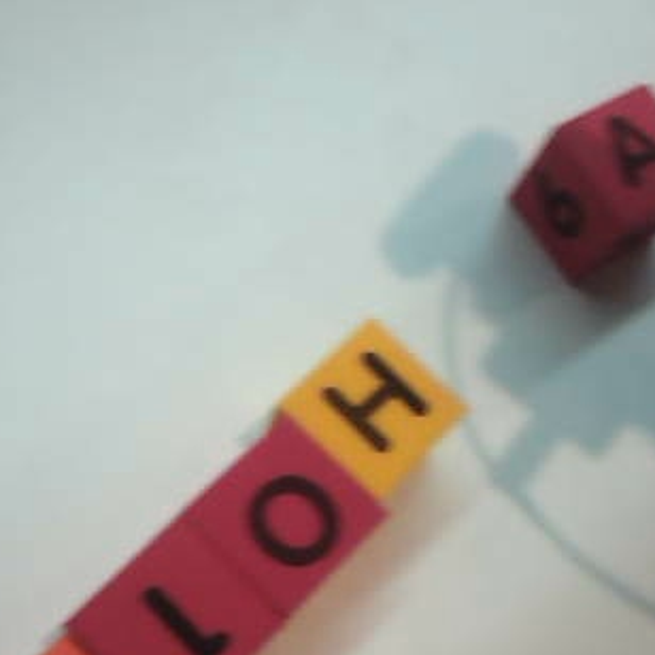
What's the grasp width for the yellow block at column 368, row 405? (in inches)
1.9 in

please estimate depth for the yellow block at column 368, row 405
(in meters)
0.338 m

